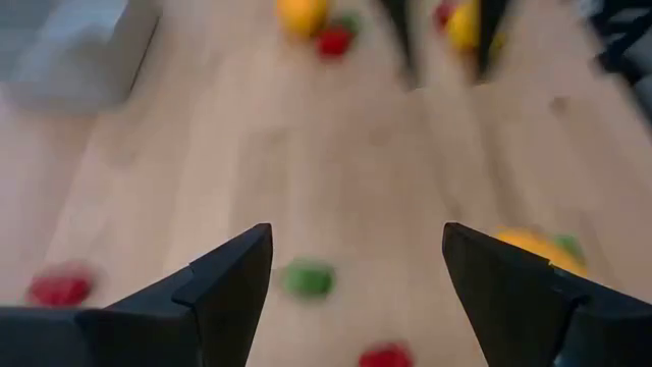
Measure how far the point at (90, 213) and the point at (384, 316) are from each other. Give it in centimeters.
About 25.3 centimeters.
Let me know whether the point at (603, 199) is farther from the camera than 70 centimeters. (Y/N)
N
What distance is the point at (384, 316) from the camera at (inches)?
Roughly 9.6 inches from the viewpoint.
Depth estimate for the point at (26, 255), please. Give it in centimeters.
It's roughly 25.5 centimeters from the lens.
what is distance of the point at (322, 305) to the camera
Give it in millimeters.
Somewhere near 246 millimeters.
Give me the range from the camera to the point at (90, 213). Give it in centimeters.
It's roughly 27.3 centimeters from the lens.
